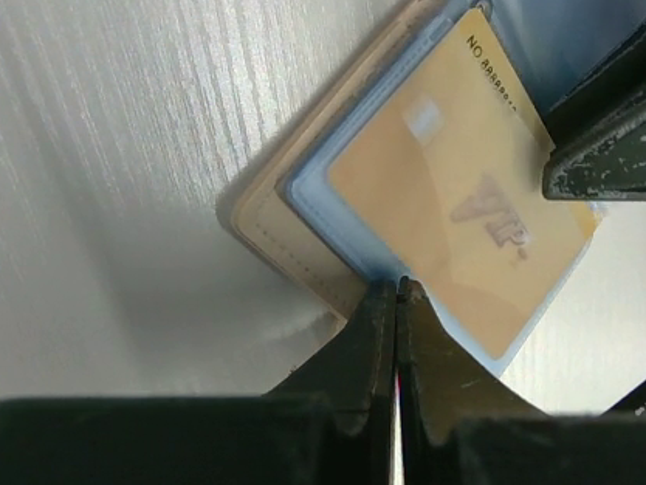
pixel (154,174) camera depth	0.120m
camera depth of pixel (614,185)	0.144m
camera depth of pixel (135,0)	0.109m
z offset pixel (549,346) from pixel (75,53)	0.096m
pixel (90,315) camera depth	0.123m
